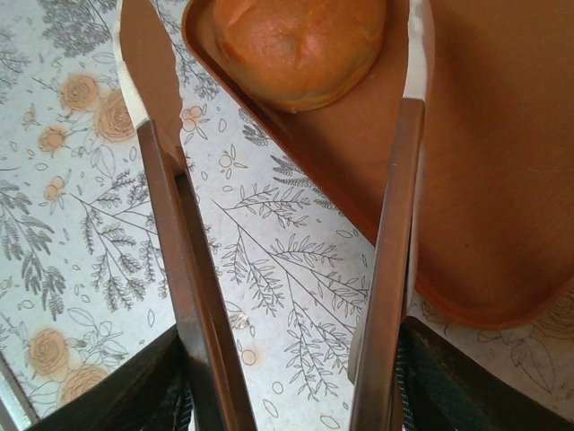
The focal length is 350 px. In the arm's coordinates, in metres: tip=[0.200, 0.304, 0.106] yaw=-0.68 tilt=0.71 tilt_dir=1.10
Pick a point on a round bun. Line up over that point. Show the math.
Round bun: pixel (300, 40)
Spot straight below the gripper: (325, 316)
Error right in the image: about -0.004 m
Error up in the image: about 0.132 m
Image right, in the arm's axes = (cos(yaw), sin(yaw)) = (cos(-0.68), sin(-0.68)) = (0.778, -0.629)
Image up, in the arm's axes = (-sin(yaw), cos(yaw)) = (0.629, 0.778)
Move = error right * image right + error up * image up = -0.004 * (0.778, -0.629) + 0.132 * (0.629, 0.778) = (0.080, 0.105) m
Goal = tip + move = (0.200, 0.304) + (0.080, 0.105) = (0.280, 0.409) m
Distance to move = sqrt(0.080^2 + 0.105^2) = 0.132 m
Already lined up (within 0.02 m)? 0.132 >= 0.02, so no
